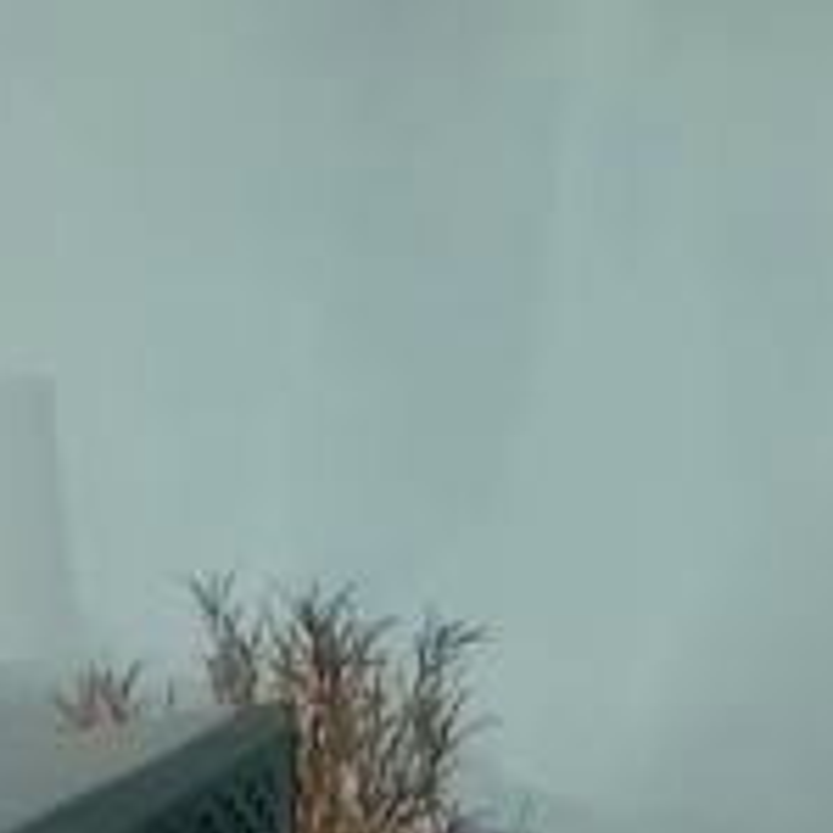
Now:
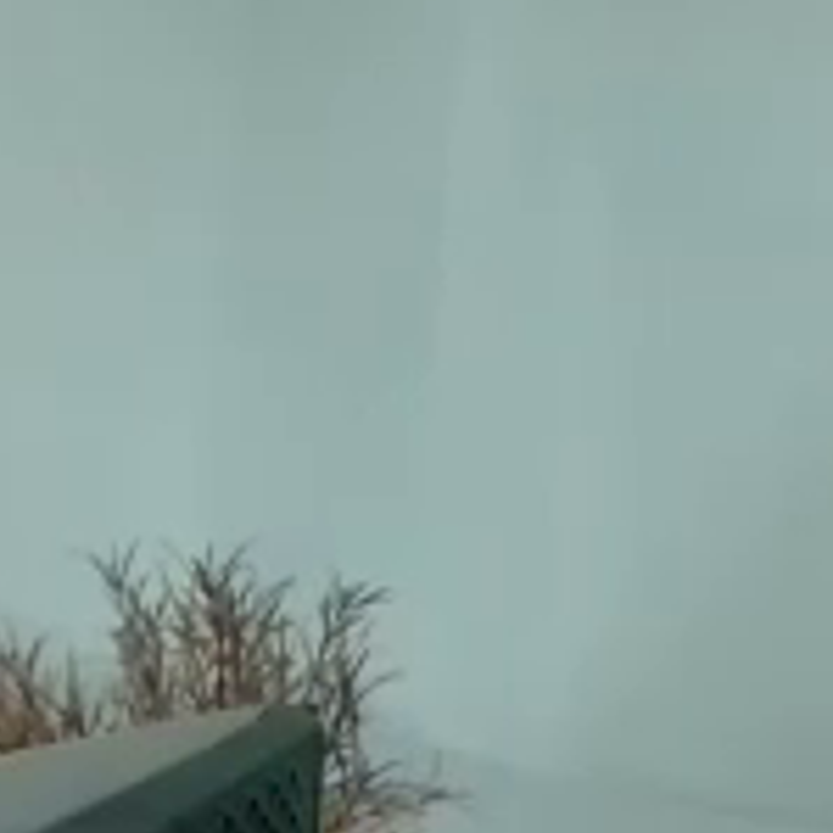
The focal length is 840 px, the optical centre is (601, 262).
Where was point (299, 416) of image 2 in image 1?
[395, 444]
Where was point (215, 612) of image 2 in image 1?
[316, 650]
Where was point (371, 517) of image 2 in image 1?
[469, 553]
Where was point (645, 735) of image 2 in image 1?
[728, 783]
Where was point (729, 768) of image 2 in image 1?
[812, 823]
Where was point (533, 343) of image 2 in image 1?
[634, 381]
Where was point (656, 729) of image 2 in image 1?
[740, 778]
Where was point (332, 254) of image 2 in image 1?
[435, 284]
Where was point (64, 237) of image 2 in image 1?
[171, 257]
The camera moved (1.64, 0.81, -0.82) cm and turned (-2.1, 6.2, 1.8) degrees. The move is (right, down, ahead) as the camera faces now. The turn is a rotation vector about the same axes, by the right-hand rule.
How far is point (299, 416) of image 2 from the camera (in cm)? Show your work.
In image 1: (395, 444)
Lens distortion: too large to triangulate
Depth ≈ 93.7 cm
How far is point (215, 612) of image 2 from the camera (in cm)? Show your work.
In image 1: (316, 650)
Lens distortion: too large to triangulate
Depth ≈ 33.9 cm
